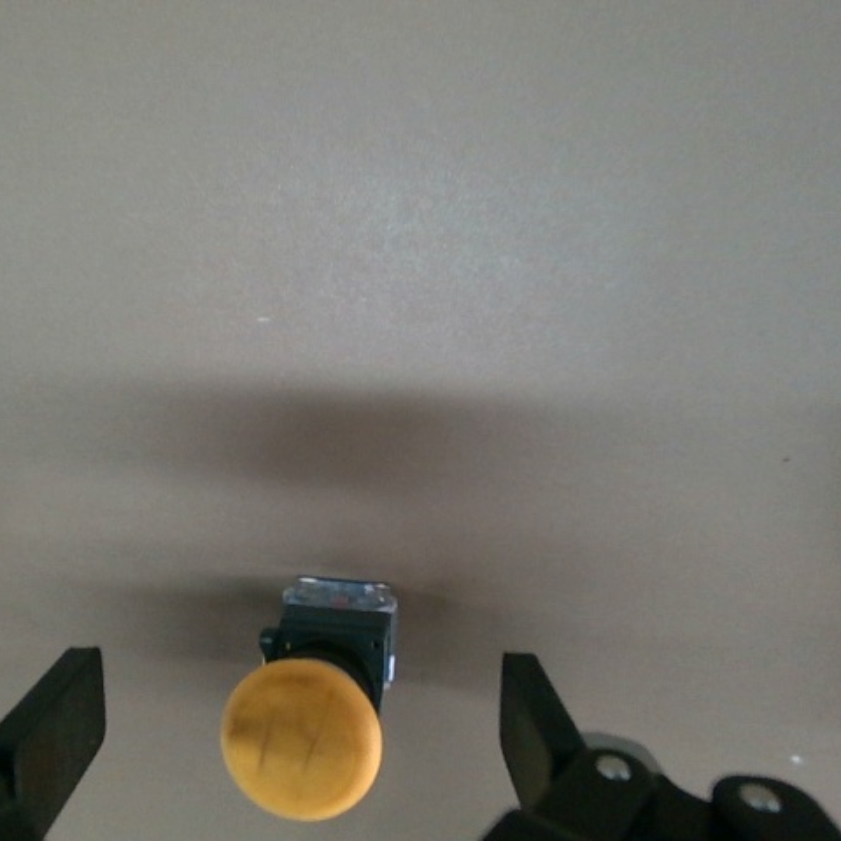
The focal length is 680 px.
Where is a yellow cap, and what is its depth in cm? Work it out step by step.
Location: (300, 731)
Edges: (221, 739), (381, 739)
Apparent size = 381 - 221 = 160 px
True size ≈ 3.8 cm
Distance = focal length · true size / apparent size = 680 · 3.8 / 160 = 16.1 cm
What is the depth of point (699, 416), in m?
0.22
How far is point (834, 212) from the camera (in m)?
0.21
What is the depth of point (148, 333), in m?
0.23
